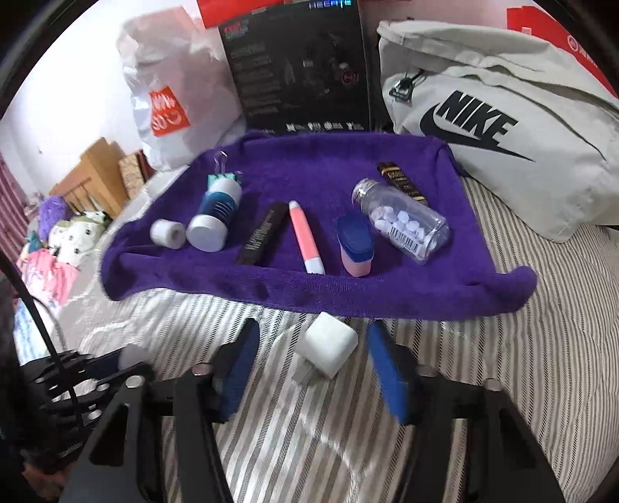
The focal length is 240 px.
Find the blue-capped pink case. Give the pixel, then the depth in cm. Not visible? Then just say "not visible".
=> (355, 246), 14.5 cm
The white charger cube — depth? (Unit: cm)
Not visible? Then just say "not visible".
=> 12.0 cm
